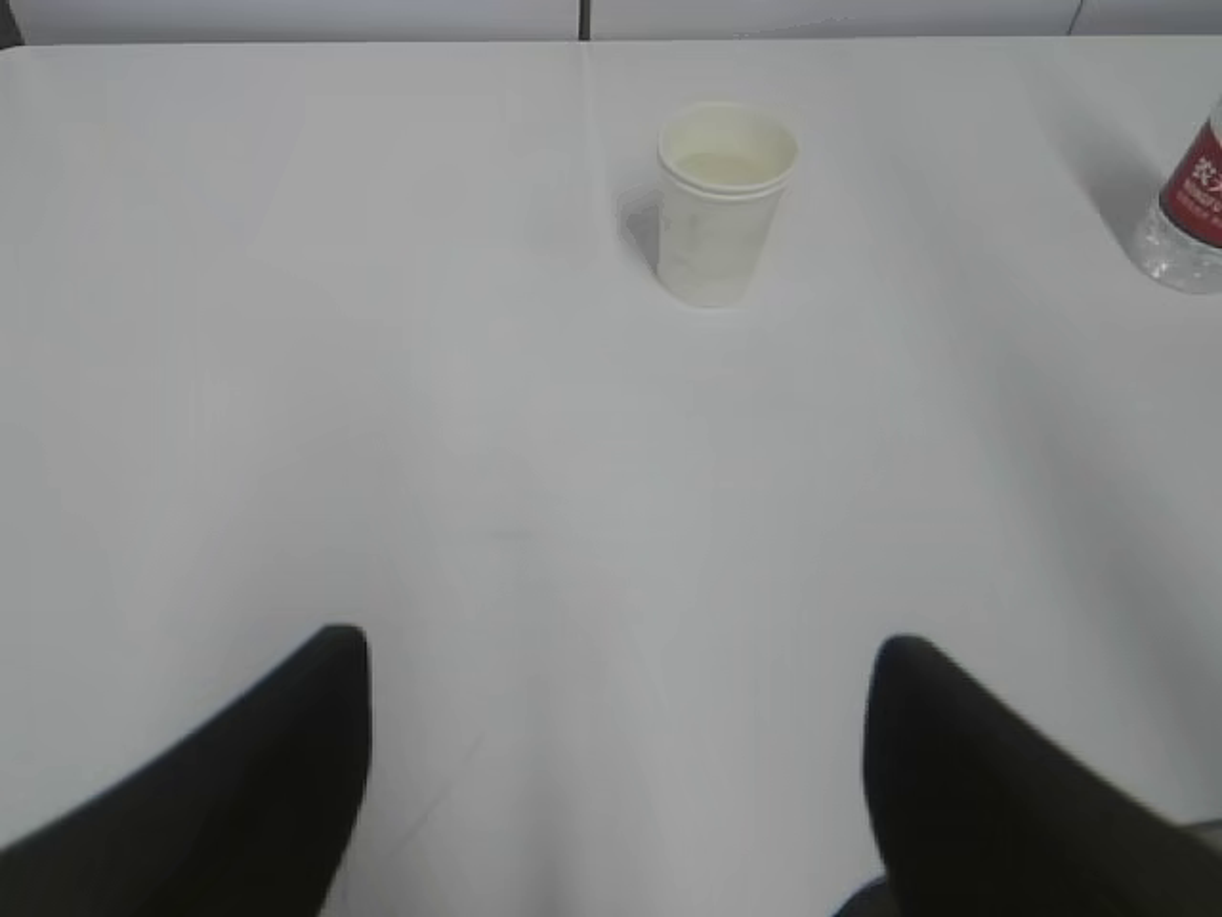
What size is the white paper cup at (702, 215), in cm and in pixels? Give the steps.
Actual size ≈ 10.1 cm
Endpoints: (672, 295), (744, 106)
Size in pixels = √((744 - 672)² + (295 - 106)²) = 202 px
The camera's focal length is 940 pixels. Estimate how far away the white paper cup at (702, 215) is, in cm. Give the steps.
Distance = focal length · actual size / size in pixels = 940 · 10.1 / 202 = 47.0 cm
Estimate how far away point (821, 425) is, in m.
0.450
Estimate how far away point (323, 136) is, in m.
0.576
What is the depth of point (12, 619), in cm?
36.5
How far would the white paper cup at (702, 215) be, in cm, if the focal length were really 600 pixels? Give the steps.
Distance = focal length · actual size / size in pixels = 600 · 10.1 / 202 = 30.0 cm
